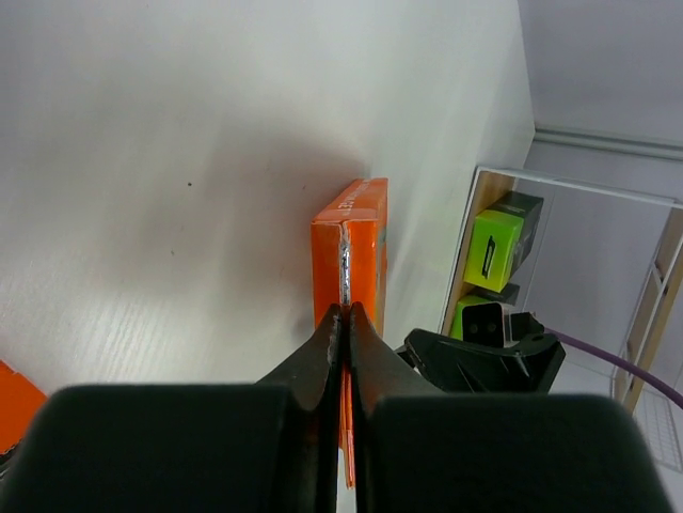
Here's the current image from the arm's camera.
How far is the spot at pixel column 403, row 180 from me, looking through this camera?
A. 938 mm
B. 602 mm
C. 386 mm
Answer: C
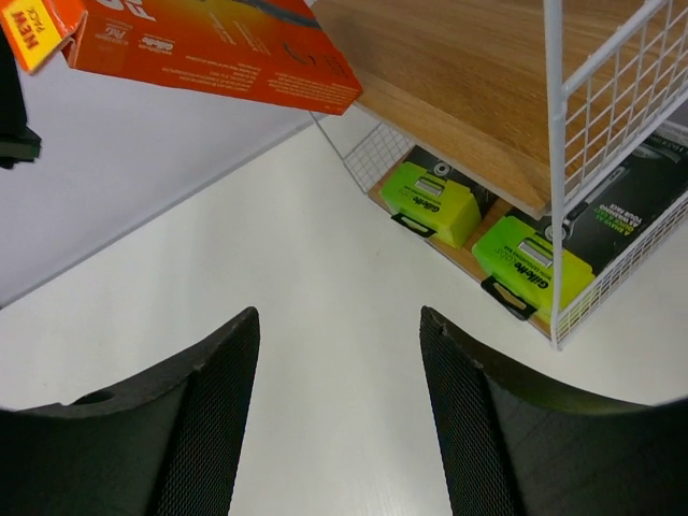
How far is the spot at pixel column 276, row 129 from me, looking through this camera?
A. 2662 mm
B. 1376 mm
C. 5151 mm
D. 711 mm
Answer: D
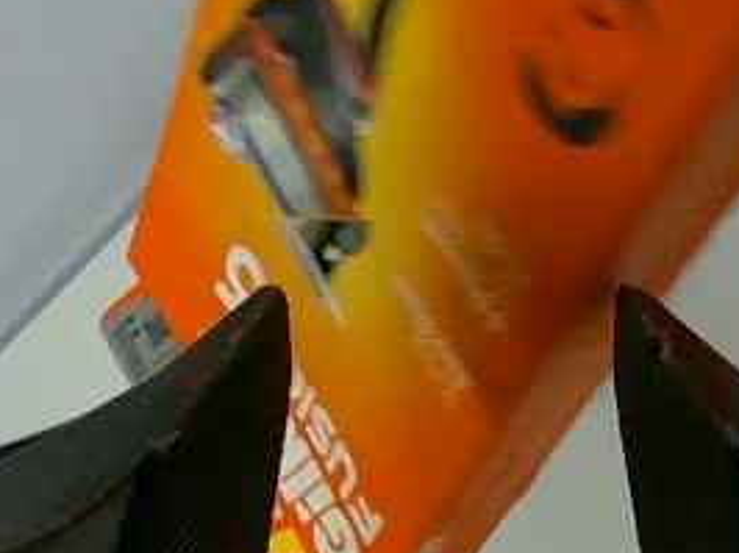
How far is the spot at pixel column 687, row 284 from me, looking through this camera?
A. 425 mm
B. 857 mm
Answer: A
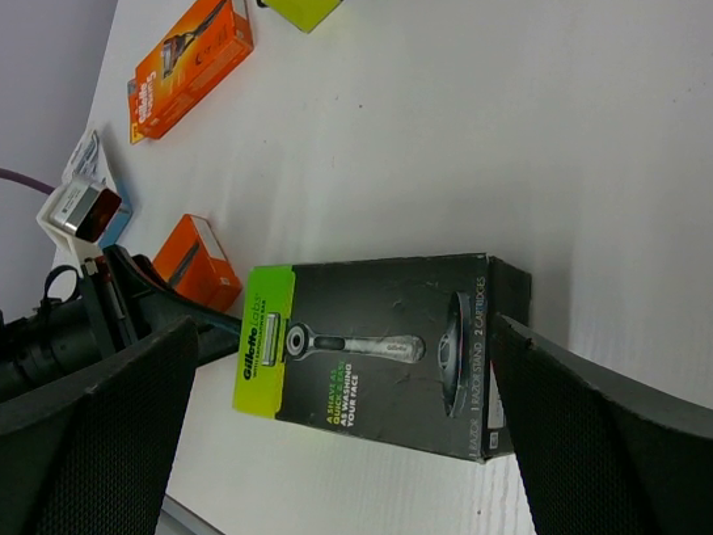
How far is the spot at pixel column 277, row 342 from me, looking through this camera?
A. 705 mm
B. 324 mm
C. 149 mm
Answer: B
